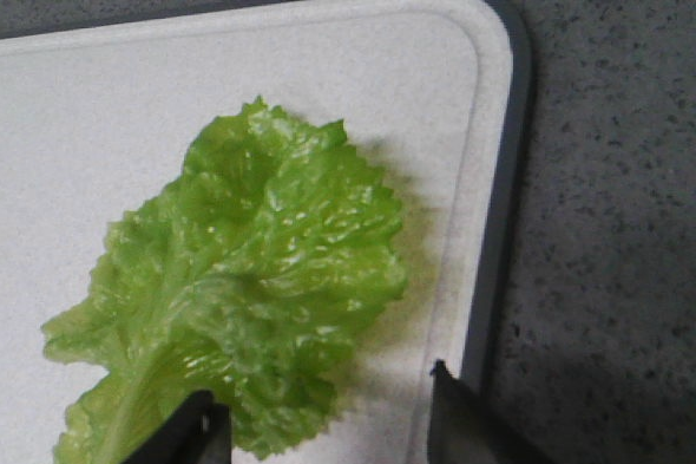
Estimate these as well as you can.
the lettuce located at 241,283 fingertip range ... 5.8 cm
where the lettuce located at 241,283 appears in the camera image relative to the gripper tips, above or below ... above
